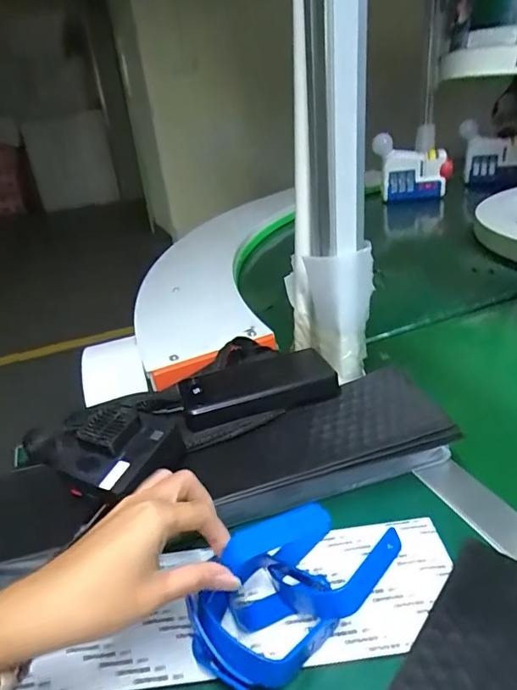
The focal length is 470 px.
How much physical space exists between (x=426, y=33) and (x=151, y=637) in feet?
5.449

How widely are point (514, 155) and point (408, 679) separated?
5.357 ft

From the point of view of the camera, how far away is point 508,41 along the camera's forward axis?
119.7 cm

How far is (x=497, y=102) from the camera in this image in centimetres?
235.2

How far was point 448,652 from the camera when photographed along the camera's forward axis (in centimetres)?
29.1

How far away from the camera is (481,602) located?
0.315 meters

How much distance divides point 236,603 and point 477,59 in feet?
4.784

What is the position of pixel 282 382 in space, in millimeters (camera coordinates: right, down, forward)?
(24, 37, 460)

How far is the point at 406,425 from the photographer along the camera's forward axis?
418 mm

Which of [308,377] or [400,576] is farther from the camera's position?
[308,377]

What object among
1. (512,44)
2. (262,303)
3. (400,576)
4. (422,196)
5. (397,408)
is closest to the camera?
(400,576)

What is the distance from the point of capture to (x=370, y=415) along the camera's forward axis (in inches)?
17.37

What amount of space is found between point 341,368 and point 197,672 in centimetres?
30.8

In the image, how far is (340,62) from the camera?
15.38 inches

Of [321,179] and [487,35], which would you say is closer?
[321,179]

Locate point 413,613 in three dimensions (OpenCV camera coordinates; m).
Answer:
(0.104, 0.181, 0.318)

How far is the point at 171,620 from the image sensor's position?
0.332 metres

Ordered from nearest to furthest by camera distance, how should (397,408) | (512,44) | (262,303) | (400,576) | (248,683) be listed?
(248,683)
(400,576)
(397,408)
(262,303)
(512,44)

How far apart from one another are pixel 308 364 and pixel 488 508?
209 millimetres

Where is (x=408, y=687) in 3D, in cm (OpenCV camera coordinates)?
(8.9, 20.1, 27.8)

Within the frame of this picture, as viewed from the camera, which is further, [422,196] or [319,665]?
[422,196]

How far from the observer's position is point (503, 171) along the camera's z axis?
153.0 cm

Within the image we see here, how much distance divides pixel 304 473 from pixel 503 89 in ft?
8.885
